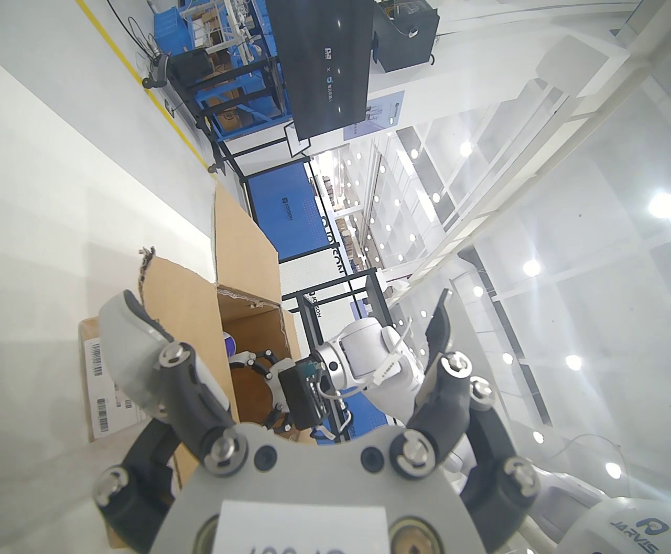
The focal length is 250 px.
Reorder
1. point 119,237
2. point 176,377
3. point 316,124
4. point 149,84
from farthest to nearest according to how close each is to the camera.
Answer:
point 316,124 → point 149,84 → point 119,237 → point 176,377

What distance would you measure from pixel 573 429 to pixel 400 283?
4053 millimetres

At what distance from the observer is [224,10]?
2033mm

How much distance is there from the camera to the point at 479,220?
4781 millimetres

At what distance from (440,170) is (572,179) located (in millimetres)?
2081

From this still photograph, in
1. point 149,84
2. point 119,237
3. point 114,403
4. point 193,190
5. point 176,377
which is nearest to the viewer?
point 176,377

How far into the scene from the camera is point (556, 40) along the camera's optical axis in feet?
9.497

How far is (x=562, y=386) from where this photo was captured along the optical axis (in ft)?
13.272

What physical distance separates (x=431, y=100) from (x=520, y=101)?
5.483ft

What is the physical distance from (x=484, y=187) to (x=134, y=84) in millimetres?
5032

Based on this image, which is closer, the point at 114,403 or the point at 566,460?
the point at 114,403

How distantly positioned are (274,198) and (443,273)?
4.358 m

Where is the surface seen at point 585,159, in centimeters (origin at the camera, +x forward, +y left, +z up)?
(351.2, -407.8, 187.9)

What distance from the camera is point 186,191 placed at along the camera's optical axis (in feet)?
6.556

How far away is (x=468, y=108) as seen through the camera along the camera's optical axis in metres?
3.682

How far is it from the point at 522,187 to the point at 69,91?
19.599 feet

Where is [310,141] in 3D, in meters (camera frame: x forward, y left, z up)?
(3.062, 0.135, 1.727)

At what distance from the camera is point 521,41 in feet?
9.457

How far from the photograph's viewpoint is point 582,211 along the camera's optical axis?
3578 millimetres

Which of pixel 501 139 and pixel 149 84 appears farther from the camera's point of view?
pixel 501 139

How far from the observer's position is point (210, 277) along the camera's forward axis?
0.607 metres

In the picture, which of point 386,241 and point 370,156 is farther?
point 386,241

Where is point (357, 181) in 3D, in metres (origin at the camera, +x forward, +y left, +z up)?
(5.347, -0.777, 2.142)
